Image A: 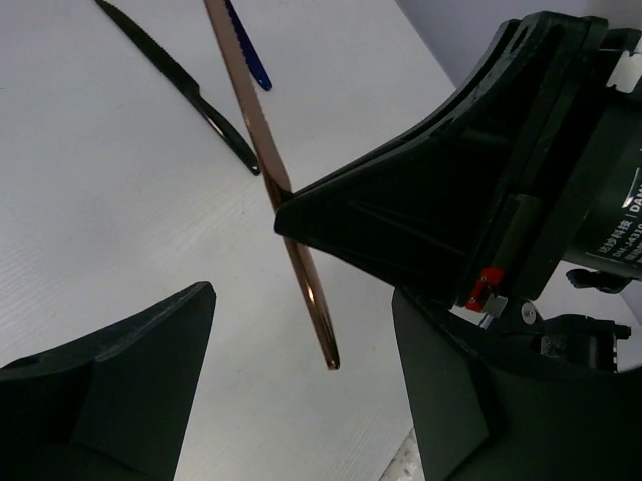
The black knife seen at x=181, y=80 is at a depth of 36.9 centimetres.
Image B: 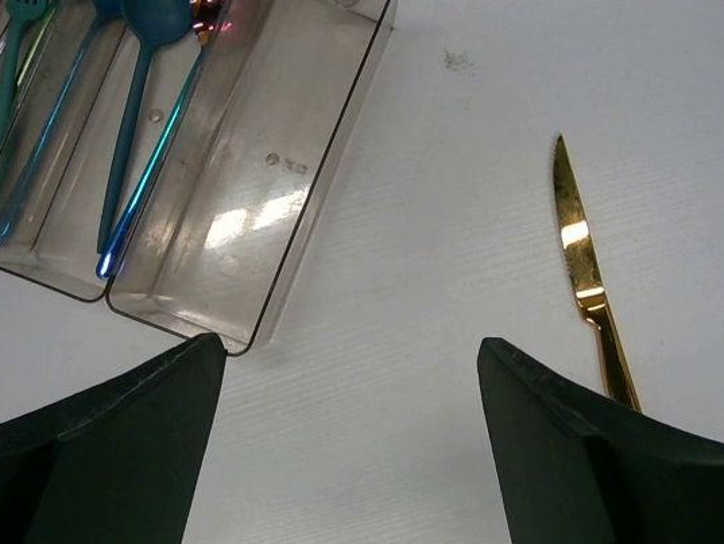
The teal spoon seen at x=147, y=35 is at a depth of 32.4 centimetres.
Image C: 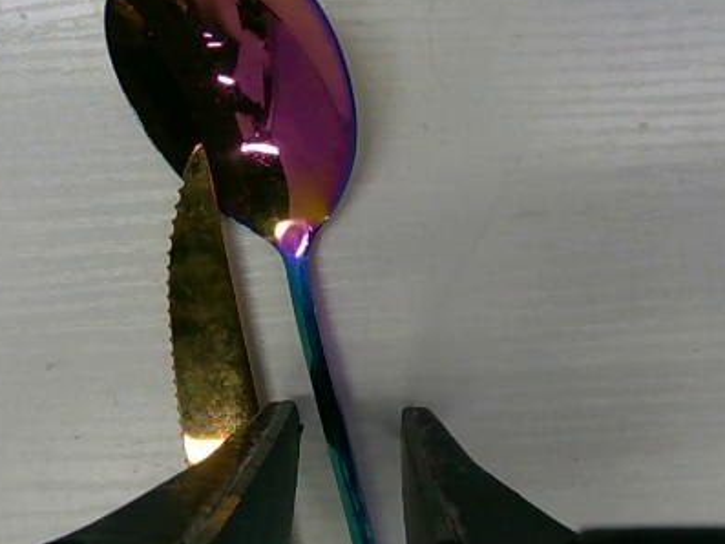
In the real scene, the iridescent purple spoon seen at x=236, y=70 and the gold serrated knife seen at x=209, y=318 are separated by 4.7 centimetres, point to point.
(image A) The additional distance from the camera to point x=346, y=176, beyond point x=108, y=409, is 7.3 centimetres.
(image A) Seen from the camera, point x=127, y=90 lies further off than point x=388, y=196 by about 20.3 centimetres.
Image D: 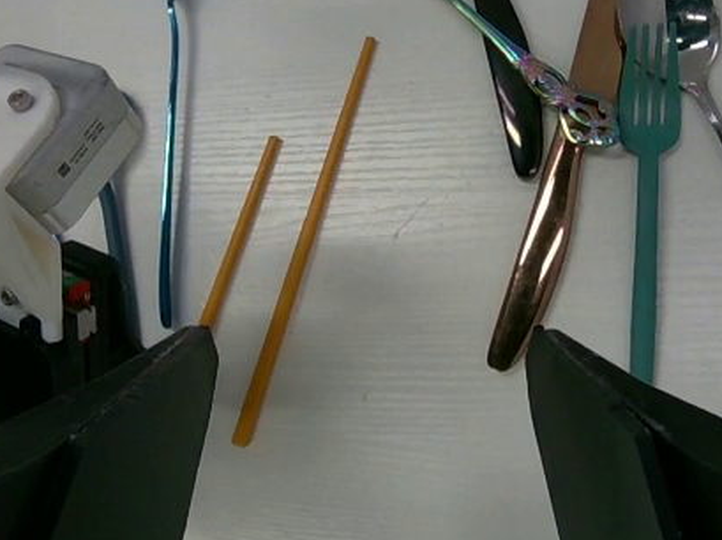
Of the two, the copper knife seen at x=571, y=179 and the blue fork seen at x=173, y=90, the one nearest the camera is the copper knife.
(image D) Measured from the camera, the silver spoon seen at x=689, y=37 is 24.9 centimetres away.
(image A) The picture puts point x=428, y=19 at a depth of 58.4 centimetres.
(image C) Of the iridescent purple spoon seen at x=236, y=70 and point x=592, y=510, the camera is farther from point x=592, y=510.
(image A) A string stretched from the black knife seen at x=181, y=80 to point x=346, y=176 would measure 29.2 centimetres.
